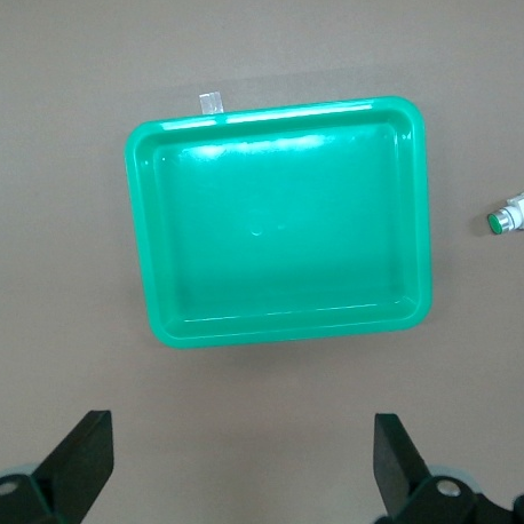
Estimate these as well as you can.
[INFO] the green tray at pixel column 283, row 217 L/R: right
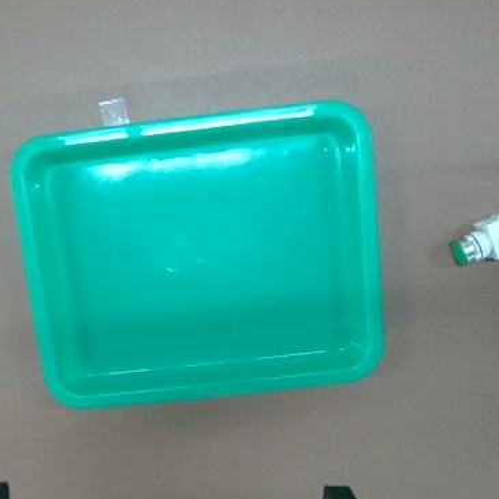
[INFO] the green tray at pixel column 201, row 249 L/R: right
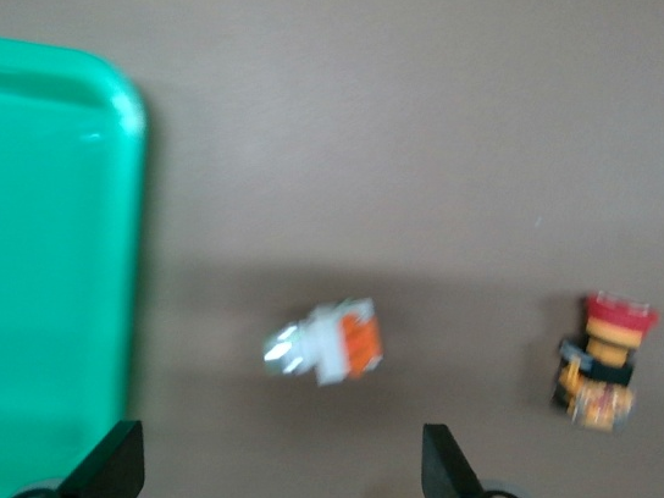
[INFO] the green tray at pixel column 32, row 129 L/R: left
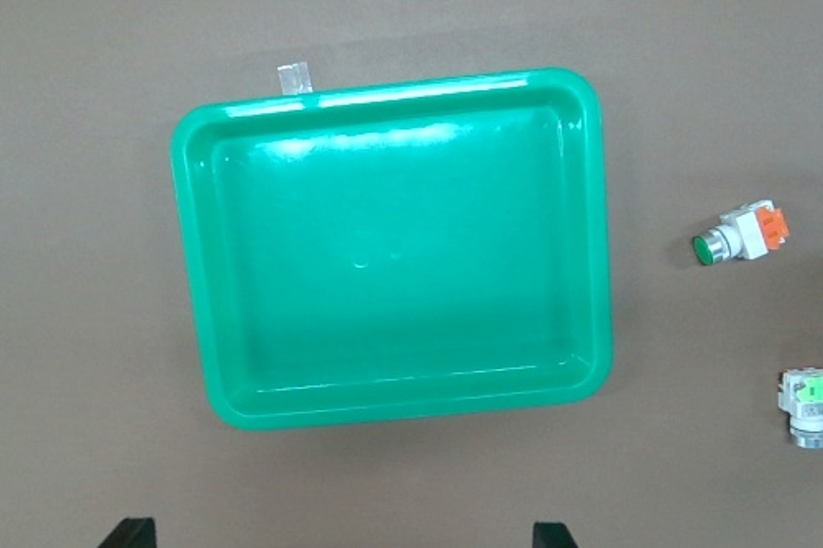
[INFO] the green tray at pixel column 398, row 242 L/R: right
